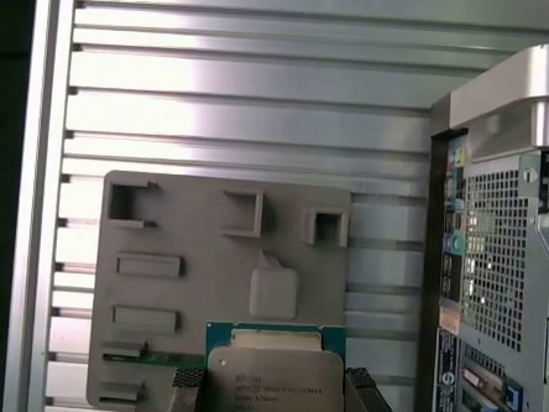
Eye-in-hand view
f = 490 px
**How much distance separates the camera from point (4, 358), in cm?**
It's 121.8 cm away.

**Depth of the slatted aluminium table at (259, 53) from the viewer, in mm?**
It's 438 mm away.

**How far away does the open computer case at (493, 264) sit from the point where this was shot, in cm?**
About 33.7 cm from the camera.

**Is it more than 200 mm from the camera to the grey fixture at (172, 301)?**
yep

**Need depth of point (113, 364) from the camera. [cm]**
42.0 cm or so.

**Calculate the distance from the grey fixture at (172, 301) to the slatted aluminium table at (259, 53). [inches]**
Just about 9.1 in.

